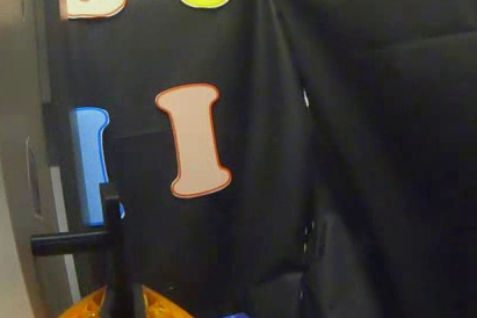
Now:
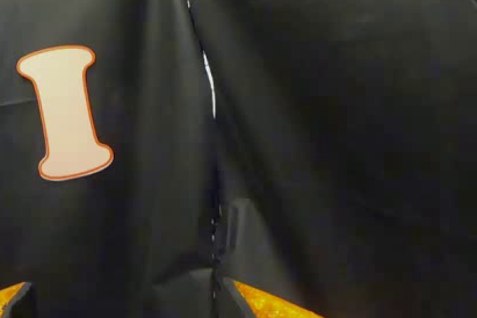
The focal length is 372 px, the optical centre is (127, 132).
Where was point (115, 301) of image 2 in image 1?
[218, 300]
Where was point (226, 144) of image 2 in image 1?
[322, 172]
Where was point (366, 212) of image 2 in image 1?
[434, 221]
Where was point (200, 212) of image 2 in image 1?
[297, 225]
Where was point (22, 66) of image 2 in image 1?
[160, 100]
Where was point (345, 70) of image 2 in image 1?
[425, 115]
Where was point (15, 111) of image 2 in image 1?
[152, 139]
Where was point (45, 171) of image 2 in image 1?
[177, 190]
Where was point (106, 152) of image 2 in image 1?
[226, 175]
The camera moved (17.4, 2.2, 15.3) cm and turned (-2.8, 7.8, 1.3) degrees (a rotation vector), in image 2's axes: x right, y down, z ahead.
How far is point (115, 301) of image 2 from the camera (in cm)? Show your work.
Same point in image 1: (218, 300)
Lens distortion: too large to triangulate
Depth by eye ~ 86.6 cm
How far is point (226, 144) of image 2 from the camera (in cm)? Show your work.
Same point in image 1: (322, 172)
Lens distortion: too large to triangulate
Depth by eye ~ 80.8 cm
